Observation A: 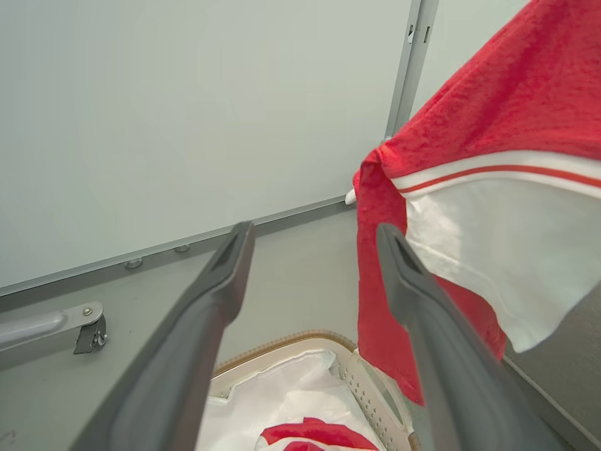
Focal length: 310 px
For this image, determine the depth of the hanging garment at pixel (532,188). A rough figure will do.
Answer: 17 cm
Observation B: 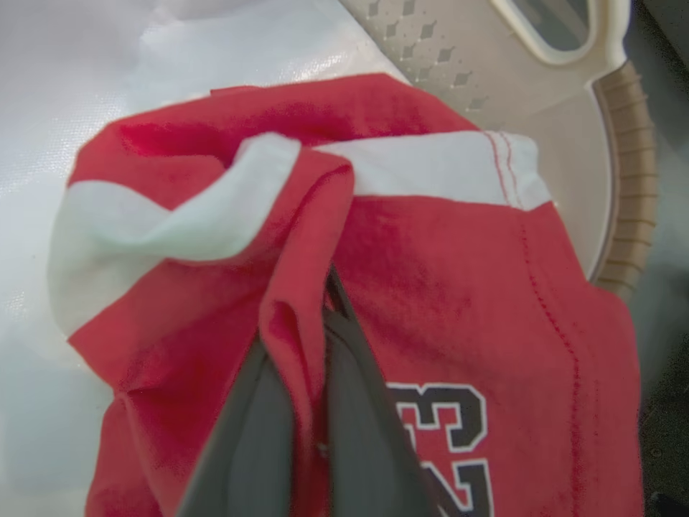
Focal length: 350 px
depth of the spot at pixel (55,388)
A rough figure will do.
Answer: 14 cm
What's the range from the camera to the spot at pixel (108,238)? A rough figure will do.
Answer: 7 cm
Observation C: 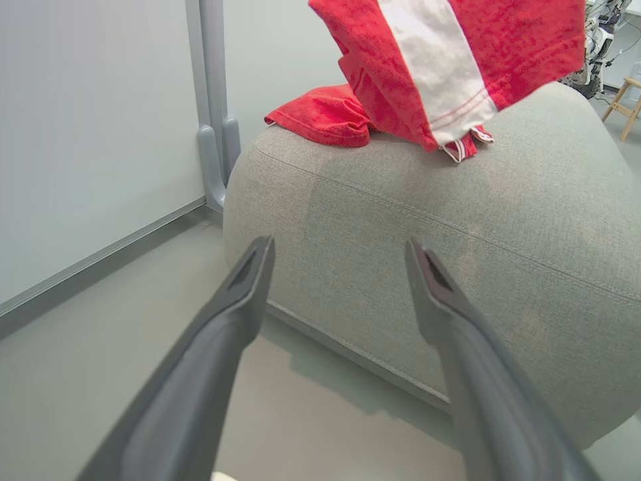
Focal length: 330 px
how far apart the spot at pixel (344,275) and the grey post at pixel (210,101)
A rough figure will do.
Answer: 48 cm
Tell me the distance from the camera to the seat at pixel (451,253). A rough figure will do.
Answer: 32 cm
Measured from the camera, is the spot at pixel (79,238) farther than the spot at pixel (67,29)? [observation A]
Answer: Yep
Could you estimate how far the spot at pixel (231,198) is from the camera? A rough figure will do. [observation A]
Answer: 69 cm
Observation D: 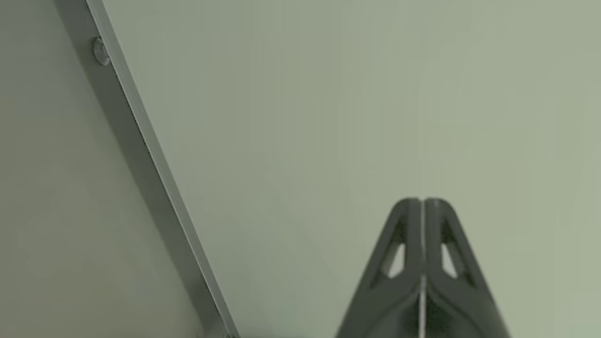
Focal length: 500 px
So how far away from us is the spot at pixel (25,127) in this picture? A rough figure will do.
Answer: 64 cm
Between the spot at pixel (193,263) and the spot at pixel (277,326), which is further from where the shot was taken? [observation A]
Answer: The spot at pixel (193,263)
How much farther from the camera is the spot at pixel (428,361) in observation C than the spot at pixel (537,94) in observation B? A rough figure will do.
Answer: 25 cm
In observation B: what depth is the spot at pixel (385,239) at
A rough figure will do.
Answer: 10 cm
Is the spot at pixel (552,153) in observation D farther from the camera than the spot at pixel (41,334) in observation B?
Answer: Yep
